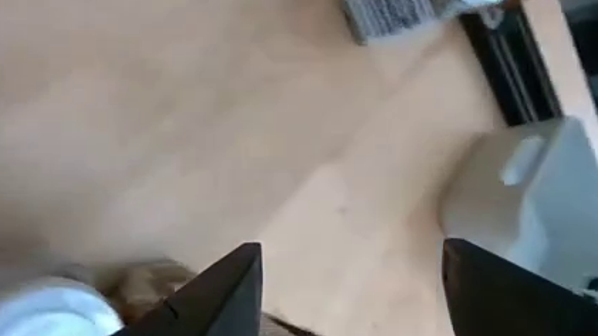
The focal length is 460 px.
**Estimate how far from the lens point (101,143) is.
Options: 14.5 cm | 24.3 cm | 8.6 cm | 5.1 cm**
24.3 cm

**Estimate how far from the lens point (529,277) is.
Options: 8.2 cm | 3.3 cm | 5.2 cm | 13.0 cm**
8.2 cm

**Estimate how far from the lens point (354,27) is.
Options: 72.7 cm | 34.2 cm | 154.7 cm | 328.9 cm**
34.2 cm

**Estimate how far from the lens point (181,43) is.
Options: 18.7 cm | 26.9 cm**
26.9 cm

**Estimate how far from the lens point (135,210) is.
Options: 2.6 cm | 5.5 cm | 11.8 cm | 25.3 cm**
25.3 cm

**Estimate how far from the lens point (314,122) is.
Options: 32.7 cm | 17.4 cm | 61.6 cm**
32.7 cm

